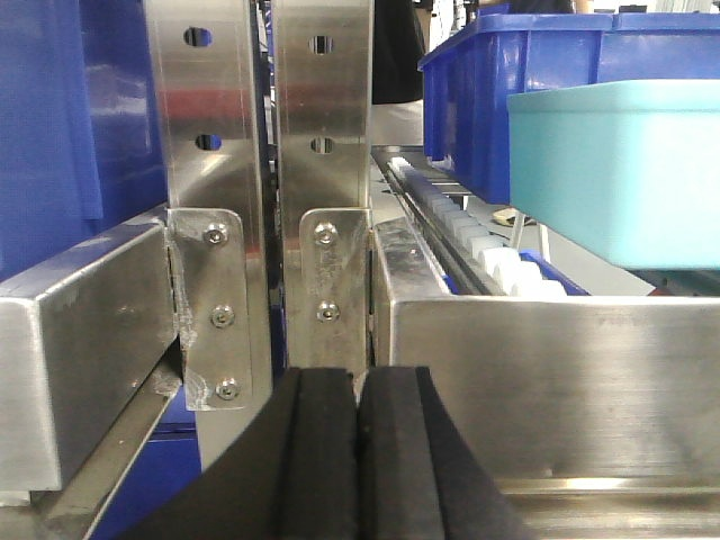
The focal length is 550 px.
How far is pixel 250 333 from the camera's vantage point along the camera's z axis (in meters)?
0.321

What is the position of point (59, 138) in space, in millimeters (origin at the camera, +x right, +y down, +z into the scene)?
(-156, -58, 305)

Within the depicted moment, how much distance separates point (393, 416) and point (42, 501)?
188 millimetres

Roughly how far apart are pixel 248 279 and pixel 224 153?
2.80 inches

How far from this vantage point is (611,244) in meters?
0.319

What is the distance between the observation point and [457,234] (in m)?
0.494

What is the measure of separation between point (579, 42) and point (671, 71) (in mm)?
84

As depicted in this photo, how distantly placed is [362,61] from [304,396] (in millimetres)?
212

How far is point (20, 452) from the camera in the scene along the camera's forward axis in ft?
0.645

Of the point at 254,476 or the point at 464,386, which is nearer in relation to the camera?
the point at 254,476

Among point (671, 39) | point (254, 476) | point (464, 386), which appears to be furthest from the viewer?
point (671, 39)

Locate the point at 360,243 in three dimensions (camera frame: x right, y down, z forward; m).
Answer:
(0.008, -0.001, 0.307)

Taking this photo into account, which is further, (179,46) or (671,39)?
(671,39)

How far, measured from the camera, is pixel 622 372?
0.201 metres

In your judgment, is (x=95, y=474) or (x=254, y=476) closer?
(x=254, y=476)

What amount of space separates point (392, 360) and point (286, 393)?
0.112m

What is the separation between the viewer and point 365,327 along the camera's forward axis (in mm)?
321

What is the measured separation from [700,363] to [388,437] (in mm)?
166

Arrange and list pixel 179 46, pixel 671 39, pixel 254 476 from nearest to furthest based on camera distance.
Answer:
pixel 254 476
pixel 179 46
pixel 671 39

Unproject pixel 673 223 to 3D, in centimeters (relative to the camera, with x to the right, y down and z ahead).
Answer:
(17.8, -1.2, 30.6)

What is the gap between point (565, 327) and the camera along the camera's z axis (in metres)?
0.198

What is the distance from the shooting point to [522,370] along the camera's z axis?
200mm

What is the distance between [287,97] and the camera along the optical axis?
27.6 centimetres
